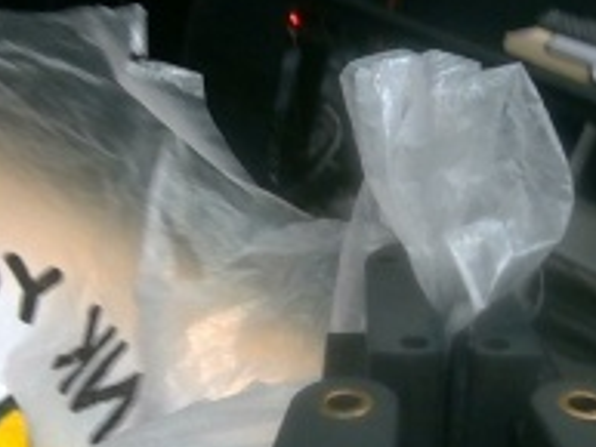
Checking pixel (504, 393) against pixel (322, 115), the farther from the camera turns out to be pixel (322, 115).
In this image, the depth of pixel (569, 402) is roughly 7.0 centimetres.
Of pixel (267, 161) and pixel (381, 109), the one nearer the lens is pixel (381, 109).
